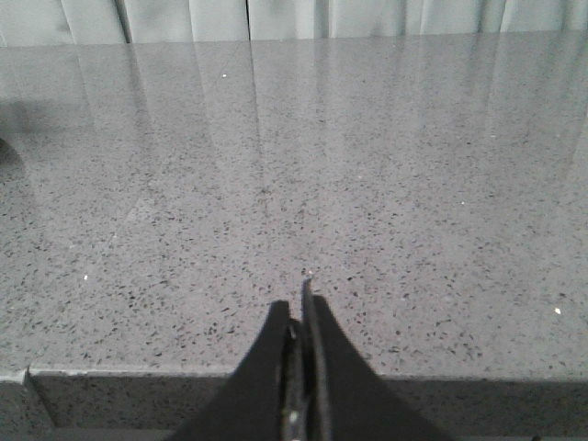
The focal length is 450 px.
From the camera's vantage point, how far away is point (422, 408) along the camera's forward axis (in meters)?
0.187

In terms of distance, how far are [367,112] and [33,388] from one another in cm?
34.7

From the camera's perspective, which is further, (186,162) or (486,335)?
(186,162)

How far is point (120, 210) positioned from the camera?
0.965 feet

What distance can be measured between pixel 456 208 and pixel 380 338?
12.2cm

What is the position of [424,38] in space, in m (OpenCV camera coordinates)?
(0.205, -0.266, 0.706)

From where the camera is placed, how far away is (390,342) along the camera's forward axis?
194mm

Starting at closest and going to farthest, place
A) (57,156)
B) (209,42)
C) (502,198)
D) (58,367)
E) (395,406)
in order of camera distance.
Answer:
(395,406), (58,367), (502,198), (57,156), (209,42)

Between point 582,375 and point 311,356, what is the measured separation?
147mm

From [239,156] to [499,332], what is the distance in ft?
0.750

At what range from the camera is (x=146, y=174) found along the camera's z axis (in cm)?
33.8

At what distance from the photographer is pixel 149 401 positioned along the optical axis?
0.632 ft

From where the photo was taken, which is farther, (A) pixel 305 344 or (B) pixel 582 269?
(B) pixel 582 269

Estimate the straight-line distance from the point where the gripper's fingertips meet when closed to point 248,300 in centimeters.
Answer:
10.6

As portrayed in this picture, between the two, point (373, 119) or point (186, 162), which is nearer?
point (186, 162)

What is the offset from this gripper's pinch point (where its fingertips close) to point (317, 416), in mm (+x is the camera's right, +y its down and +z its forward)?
(1, 1, -43)

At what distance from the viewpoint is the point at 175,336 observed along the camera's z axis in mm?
201

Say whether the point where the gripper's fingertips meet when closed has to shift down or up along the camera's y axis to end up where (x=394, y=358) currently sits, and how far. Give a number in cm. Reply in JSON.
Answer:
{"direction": "down", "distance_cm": 2.9}

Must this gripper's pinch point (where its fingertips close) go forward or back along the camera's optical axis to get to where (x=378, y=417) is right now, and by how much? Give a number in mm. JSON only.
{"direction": "back", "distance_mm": 51}

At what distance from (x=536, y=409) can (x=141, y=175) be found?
281 mm

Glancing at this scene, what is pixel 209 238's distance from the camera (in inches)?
10.38

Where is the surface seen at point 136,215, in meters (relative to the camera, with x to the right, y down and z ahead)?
(-0.098, 0.003, 0.288)

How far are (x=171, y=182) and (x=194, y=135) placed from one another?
0.284 ft

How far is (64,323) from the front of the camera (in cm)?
21.0

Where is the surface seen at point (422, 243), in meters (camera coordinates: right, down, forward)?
(0.073, 0.019, 0.252)

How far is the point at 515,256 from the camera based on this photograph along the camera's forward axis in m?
0.240

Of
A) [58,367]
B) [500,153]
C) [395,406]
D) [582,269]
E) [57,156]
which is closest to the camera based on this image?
[395,406]
